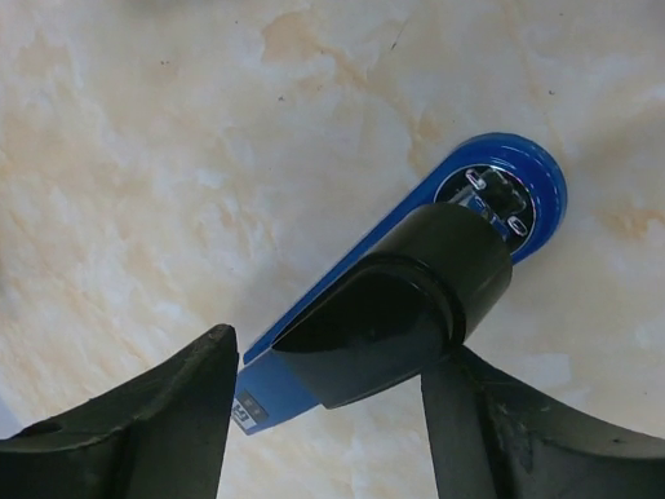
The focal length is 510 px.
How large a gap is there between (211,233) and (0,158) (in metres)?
0.147

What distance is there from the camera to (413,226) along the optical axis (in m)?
0.115

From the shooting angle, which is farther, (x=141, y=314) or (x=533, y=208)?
(x=141, y=314)

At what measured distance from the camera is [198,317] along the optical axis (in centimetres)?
24.2

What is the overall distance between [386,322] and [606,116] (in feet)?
0.250

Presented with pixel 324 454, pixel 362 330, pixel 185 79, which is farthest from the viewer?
pixel 324 454

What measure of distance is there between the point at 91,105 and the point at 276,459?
0.632ft

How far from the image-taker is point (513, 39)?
0.131m

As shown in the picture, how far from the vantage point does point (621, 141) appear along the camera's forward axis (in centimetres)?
12.8

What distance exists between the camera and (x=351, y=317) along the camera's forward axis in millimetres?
116

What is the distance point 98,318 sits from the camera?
0.949 ft

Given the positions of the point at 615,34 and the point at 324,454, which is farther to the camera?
the point at 324,454

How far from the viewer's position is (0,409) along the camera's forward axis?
43.6 centimetres

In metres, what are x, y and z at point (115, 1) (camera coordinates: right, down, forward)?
(-0.081, -0.092, 0.189)

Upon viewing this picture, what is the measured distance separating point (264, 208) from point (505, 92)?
3.78 inches

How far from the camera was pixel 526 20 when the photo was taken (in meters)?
0.128

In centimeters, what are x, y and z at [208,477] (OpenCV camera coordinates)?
(-2.9, 5.3, 11.4)

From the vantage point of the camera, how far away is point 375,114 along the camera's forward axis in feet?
0.515

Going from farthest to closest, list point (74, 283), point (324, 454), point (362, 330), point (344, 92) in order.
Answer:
1. point (74, 283)
2. point (324, 454)
3. point (344, 92)
4. point (362, 330)

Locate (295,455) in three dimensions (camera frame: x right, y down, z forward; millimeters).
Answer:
(-19, 104, 250)

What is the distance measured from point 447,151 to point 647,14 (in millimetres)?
56

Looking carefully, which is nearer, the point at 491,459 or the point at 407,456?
the point at 491,459

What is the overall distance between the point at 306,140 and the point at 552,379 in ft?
0.372
